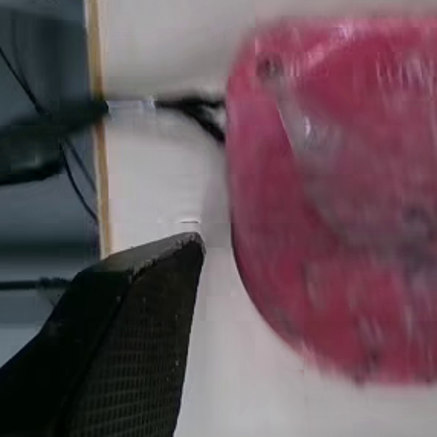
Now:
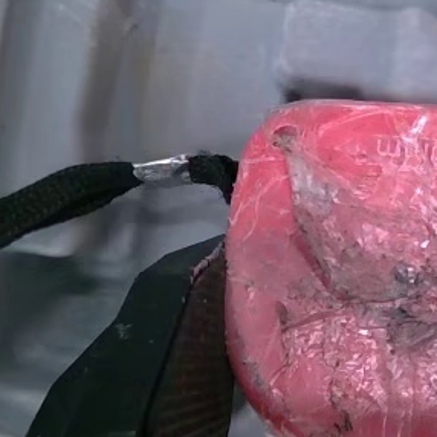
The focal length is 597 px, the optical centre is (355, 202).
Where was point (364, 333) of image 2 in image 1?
moved
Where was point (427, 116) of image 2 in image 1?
moved
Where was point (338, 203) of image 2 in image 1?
moved
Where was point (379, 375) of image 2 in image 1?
moved
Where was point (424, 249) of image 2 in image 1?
moved
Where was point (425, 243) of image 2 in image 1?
moved
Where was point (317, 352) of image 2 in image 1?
moved
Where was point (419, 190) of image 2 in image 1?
moved
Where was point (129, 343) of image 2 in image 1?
on the gripper
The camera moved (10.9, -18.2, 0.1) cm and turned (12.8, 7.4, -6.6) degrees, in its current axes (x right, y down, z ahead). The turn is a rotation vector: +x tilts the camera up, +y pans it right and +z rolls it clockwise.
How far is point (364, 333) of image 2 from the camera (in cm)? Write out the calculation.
Same point in image 1: it moved, so can't triangulate
Depth ≈ 8.1 cm
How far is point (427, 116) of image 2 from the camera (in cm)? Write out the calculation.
Same point in image 1: it moved, so can't triangulate
Depth ≈ 9.1 cm
